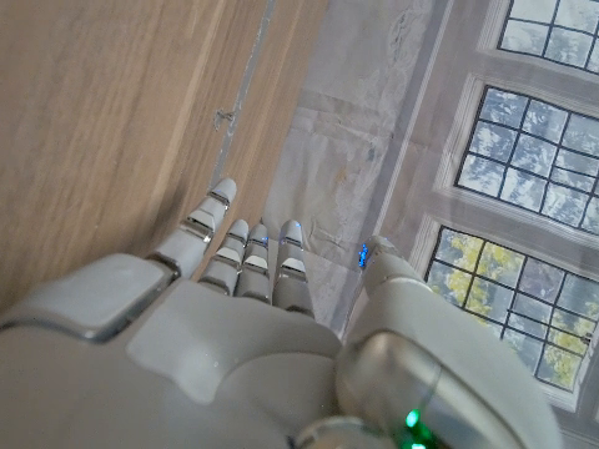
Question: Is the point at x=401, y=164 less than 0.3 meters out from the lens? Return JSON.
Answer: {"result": false}

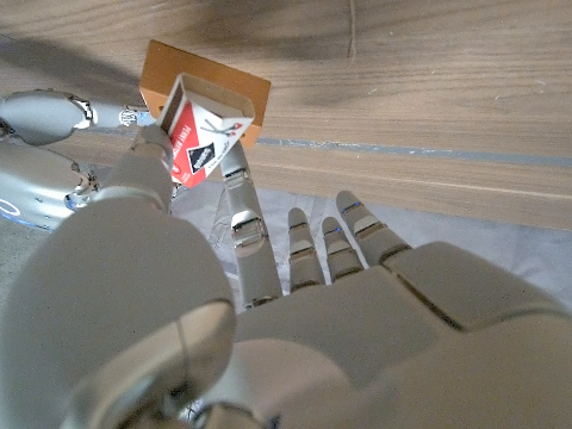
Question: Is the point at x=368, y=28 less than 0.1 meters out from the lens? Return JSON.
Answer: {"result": false}

